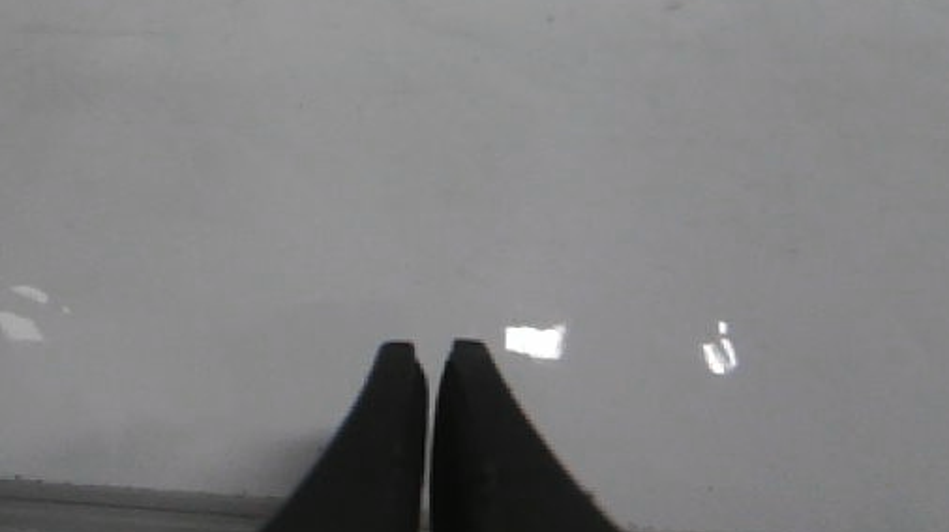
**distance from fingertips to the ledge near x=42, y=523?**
8.2 centimeters, roughly.

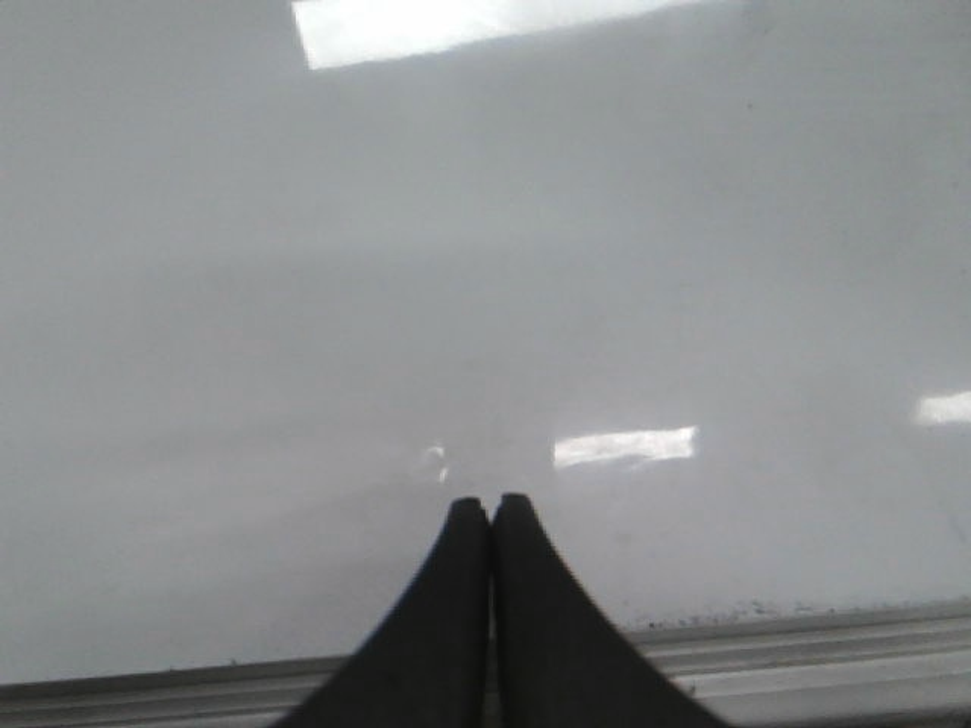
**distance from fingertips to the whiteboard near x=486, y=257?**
6.1 centimeters, roughly.

